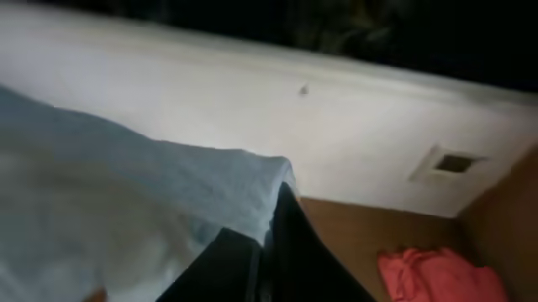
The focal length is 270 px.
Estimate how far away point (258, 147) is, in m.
0.678
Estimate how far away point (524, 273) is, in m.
0.614
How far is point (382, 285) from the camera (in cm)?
62.4
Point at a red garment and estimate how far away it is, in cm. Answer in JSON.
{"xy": [429, 273], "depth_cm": 62.1}
